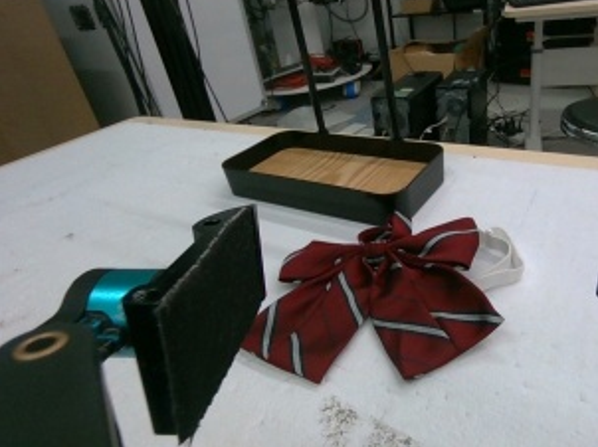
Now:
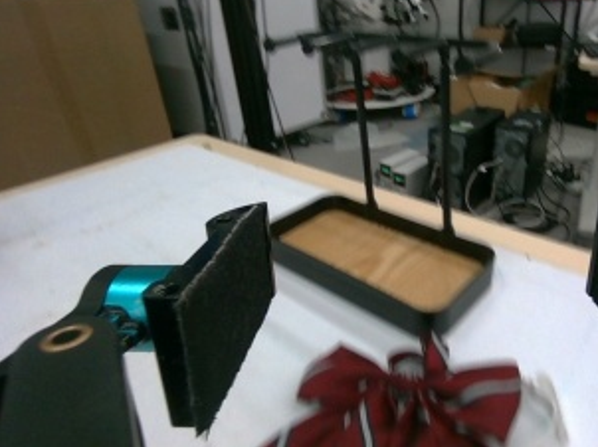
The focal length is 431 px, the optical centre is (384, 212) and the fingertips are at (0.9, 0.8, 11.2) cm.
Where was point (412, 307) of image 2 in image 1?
[373, 193]
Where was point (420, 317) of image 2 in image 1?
[383, 203]
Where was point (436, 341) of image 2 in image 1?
[399, 214]
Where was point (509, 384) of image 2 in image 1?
[468, 230]
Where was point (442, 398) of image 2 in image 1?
[410, 252]
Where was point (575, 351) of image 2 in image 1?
[523, 210]
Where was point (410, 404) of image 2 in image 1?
[383, 262]
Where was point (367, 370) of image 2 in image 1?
[341, 249]
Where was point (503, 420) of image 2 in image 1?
[467, 251]
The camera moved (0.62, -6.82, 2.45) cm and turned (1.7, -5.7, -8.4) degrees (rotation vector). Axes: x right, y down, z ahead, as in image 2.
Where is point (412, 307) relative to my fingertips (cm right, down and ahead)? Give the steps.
In image 1: (373, 193)
Lens distortion: small
Corrected for the turn = (373, 193) rotated by (-1.7, 5.7, 8.4) degrees = (418, 207)
Disparity in y = 207 - 307 = -100 px
Pixels from centre = 207 - 212 = -5 px
Depth = (focal length · move down - pixels from centre · move ahead) / disparity = (431 · (-6.82) - (-5) · 2.45) / (-100) = (-2939.42 - (-12.25)) / (-100) = -2927.17 / (-100) = 29.3 cm
Right of the camera = (x - centre x) · depth / focal length = (412 - 384) · 29.3 / 431 = 1.9 cm
Down from the camera = (y - centre y) · depth / focal length = (307 - 212) · 29.3 / 431 = 6.5 cm
From the fingertips = (right, down, depth) - fingertips = (1.9, 6.5, 29.3) - (0.9, 0.8, 11.2) = (1.0, 5.7, 18.1) cm
Between the fingers? no
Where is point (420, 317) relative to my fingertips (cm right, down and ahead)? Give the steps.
In image 1: (383, 203)
Lens distortion: small
Corrected for the turn = (383, 203) rotated by (-1.7, 5.7, 8.4) degrees = (426, 219)
Disparity in y = 219 - 317 = -98 px
Pixels from centre = 219 - 212 = 7 px
Depth = (focal length · move down - pixels from centre · move ahead) / disparity = (431 · (-6.82) - 7 · 2.45) / (-98) = (-2939.42 - 17.15) / (-98) = -2956.57 / (-98) = 30.2 cm
Right of the camera = (x - centre x) · depth / focal length = (420 - 384) · 30.2 / 431 = 2.5 cm
Down from the camera = (y - centre y) · depth / focal length = (317 - 212) · 30.2 / 431 = 7.4 cm
From the fingertips = (right, down, depth) - fingertips = (2.5, 7.4, 30.2) - (0.9, 0.8, 11.2) = (1.6, 6.6, 19.0) cm
Between the fingers? no
